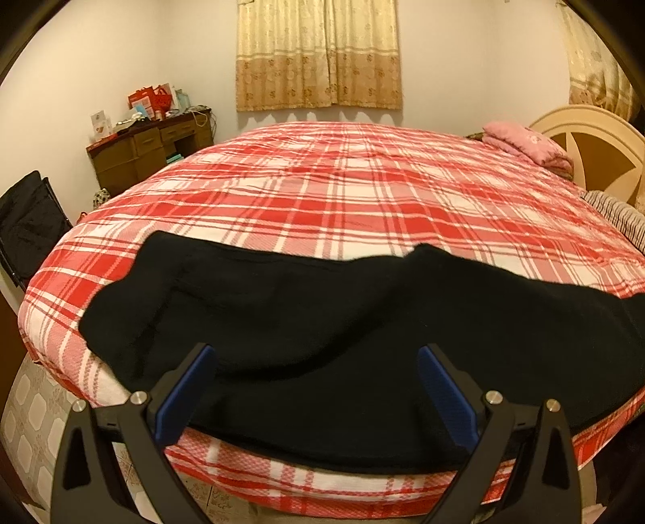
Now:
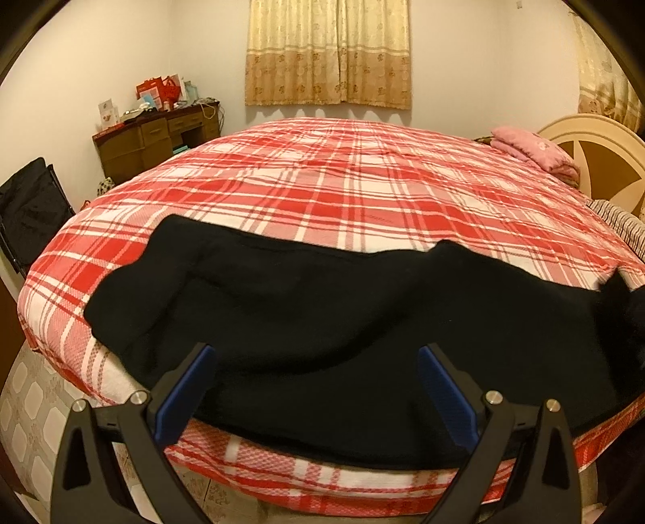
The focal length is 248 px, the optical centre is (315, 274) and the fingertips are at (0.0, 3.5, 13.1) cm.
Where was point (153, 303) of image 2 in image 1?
[140, 316]
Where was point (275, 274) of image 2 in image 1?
[252, 285]
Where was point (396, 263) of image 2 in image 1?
[373, 269]
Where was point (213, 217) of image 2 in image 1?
[197, 231]
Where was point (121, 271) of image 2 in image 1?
[111, 287]
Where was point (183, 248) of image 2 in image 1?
[167, 263]
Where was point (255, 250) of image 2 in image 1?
[235, 262]
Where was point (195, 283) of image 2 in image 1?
[178, 296]
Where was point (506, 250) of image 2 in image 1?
[491, 250]
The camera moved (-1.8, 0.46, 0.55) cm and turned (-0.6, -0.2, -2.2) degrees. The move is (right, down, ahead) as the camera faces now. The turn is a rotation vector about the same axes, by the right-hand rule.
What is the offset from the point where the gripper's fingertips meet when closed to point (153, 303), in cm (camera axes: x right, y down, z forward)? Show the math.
Match in image 1: (140, 316)
Lens distortion: too large to triangulate
Depth by eye ≈ 13.8 cm
Right of the camera ≈ -10.7 cm
Down from the camera ≈ 1.9 cm
From the fingertips = (right, down, depth) − fingertips = (-10.7, 1.9, 13.8) − (0.0, 3.5, 13.1) = (-10.7, -1.6, 0.7) cm
Would the fingertips close on that exact spot? no
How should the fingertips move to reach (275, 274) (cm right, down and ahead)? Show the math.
Match in image 1: (252, 285)
Lens distortion: too large to triangulate
Depth by eye ≈ 17.2 cm
Right of the camera = (x − centre x) × depth / focal length = (275 − 315) × 17.2 / 248 = -2.8 cm
Down from the camera = (y − centre y) × depth / focal length = (274 − 274) × 17.2 / 248 = 0.0 cm
From the fingertips = (right, down, depth) − fingertips = (-2.8, 0.0, 17.2) − (0.0, 3.5, 13.1) = (-2.8, -3.5, 4.1) cm
Would the fingertips close on that exact spot? no
